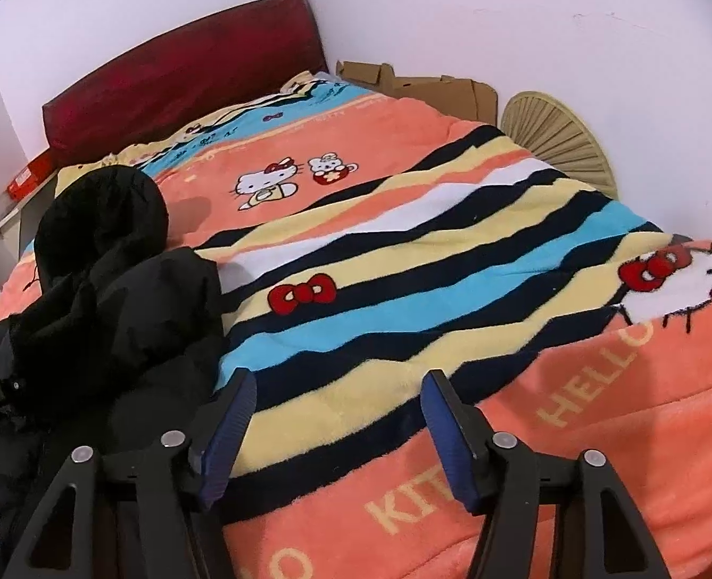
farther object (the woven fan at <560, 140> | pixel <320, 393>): The woven fan at <560, 140>.
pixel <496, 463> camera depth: 6.8 cm.
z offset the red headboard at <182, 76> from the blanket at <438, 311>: 81.7 cm.
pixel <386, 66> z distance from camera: 87.9 cm.
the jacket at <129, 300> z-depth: 26.7 cm.
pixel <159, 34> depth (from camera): 98.0 cm.
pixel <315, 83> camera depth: 108.5 cm.
